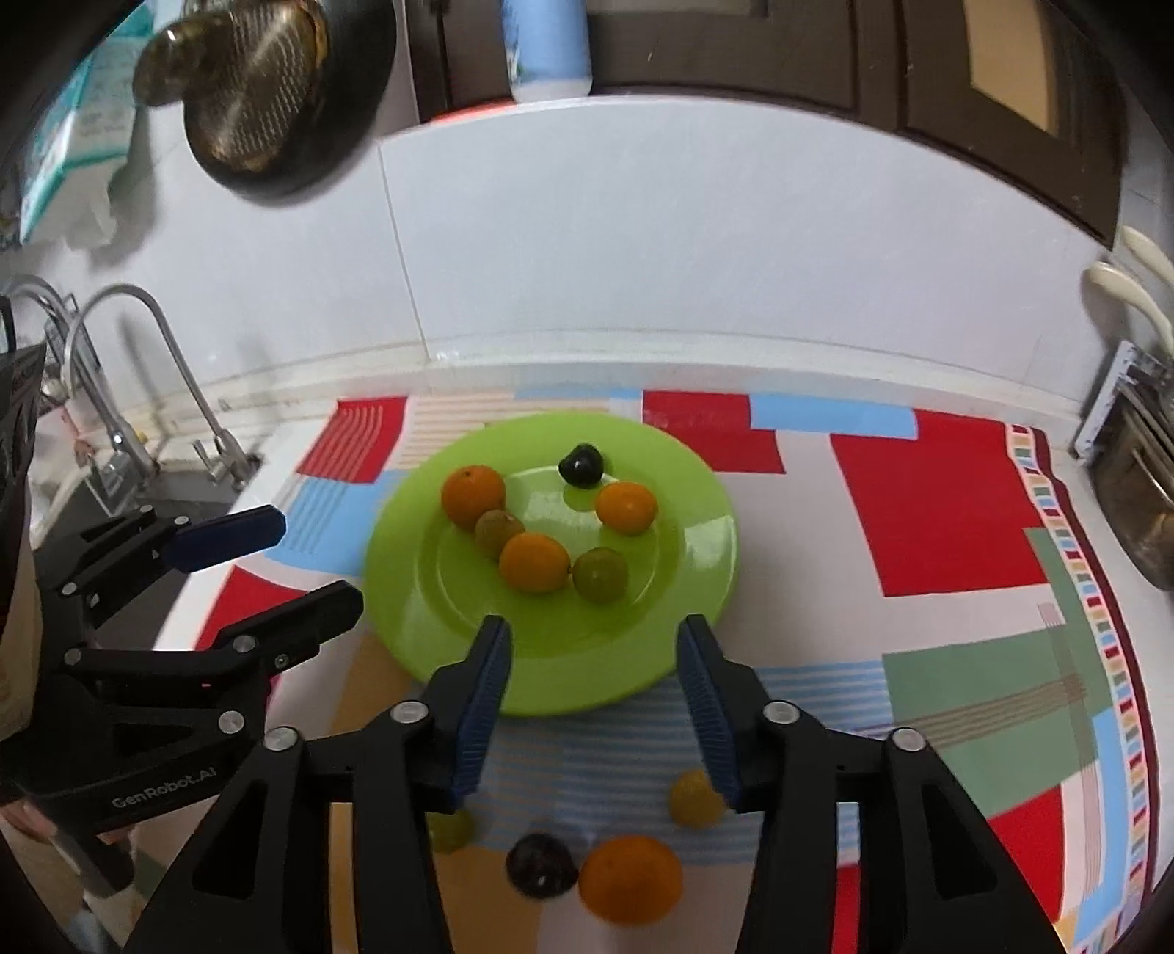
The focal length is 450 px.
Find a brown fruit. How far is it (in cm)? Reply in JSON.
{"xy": [497, 531], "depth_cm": 24.6}
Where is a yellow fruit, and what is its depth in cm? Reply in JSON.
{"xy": [694, 798], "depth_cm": 15.0}
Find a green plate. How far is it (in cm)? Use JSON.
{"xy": [698, 579], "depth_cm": 23.0}
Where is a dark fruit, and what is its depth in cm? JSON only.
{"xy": [580, 464], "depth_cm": 28.2}
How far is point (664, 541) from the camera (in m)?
0.258
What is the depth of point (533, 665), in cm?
20.6
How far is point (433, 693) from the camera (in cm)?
8.3
